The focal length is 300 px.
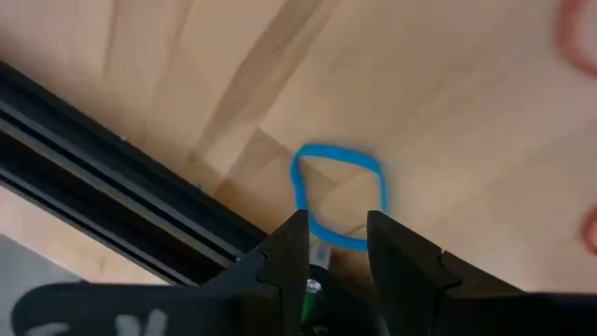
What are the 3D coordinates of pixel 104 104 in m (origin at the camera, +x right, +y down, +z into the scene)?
(-0.097, -0.033, 0.147)

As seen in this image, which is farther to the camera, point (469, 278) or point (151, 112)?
point (151, 112)

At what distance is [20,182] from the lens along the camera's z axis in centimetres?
14.6

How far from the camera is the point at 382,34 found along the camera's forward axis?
10.2cm

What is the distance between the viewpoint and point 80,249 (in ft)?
0.64

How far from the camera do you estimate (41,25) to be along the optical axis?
0.13 metres

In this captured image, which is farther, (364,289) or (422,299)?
(364,289)

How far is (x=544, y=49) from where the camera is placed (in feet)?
0.31

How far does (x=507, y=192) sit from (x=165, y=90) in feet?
0.50

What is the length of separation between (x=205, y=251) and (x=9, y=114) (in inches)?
4.20

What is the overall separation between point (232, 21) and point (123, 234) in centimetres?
12.1

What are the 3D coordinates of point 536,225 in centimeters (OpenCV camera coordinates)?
(10.2, 2.3, 12.9)

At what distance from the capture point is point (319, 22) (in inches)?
4.12

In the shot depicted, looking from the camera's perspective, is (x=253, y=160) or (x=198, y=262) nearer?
(x=253, y=160)

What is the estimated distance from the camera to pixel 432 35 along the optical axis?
0.324 feet

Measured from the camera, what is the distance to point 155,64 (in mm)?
128

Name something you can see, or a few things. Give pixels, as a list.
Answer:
- blue band [338, 194]

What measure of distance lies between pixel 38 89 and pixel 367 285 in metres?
0.20
